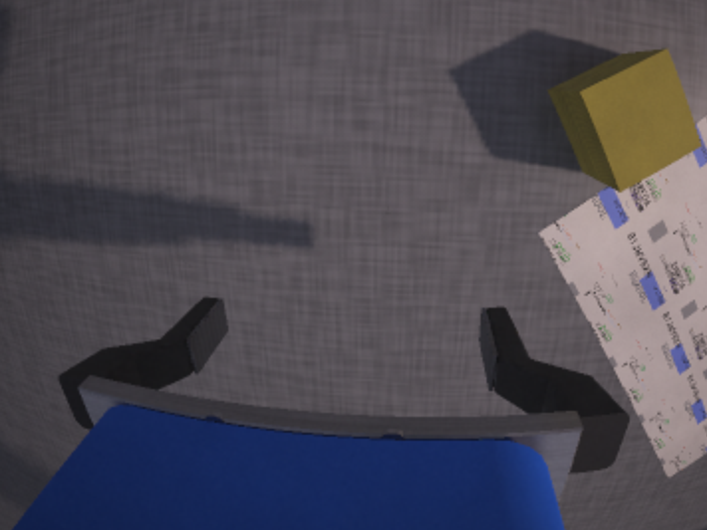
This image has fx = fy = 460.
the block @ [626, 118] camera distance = 5.0 inches
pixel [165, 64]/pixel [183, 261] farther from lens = pixel [183, 261]
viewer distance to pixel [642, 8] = 5.6 inches
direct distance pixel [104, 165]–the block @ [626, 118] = 8.8 inches
